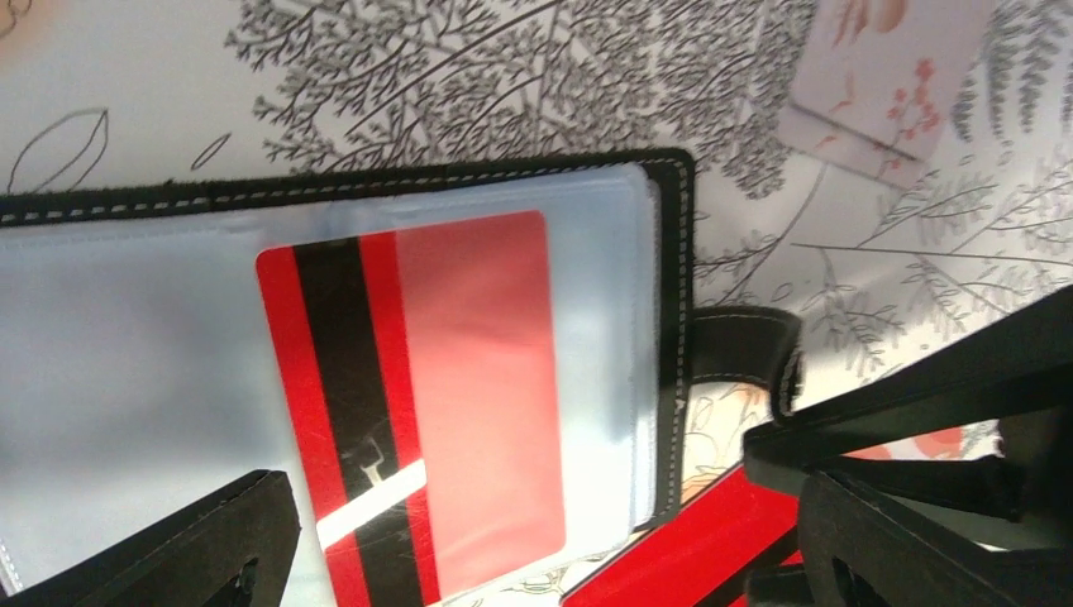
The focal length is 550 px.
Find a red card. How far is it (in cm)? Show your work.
Pixel: (408, 310)
Edge pixels: (296, 435), (555, 395)
Size in the image = sqrt((555 - 296)^2 + (435 - 395)^2) = 262 px
Physical size ≈ 5.3 cm
Depth = focal length * physical size / size in the image = 550 * 5.3 / 262 = 11.1 cm
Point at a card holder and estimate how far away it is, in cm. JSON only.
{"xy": [155, 230], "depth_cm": 9.6}
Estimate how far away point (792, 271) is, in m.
0.151
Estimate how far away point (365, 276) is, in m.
0.098
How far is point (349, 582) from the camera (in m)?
0.115
